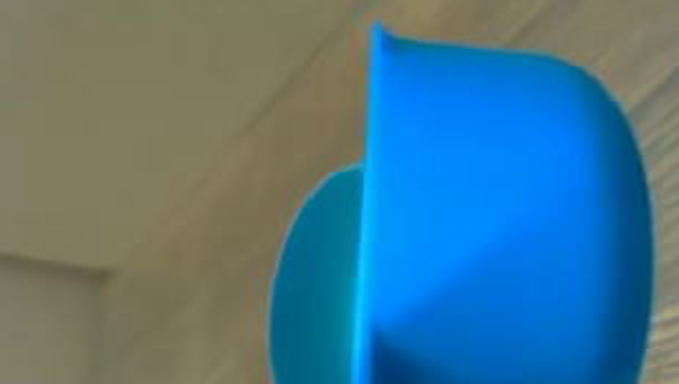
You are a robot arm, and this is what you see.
**Question:** The bright blue scoop located at [512, 303] is less than 2 inches from camera, true?
**Answer:** no

**Question:** distance the point at [111, 197] and the bright blue scoop located at [512, 303]
**Answer:** Straight-line distance, the point at [111, 197] to the bright blue scoop located at [512, 303]: 34.7 inches.

**Question:** how far away is the point at [69, 296] from the camera in this shot
**Answer:** The z-distance from the camera to the point at [69, 296] is 42.4 inches.

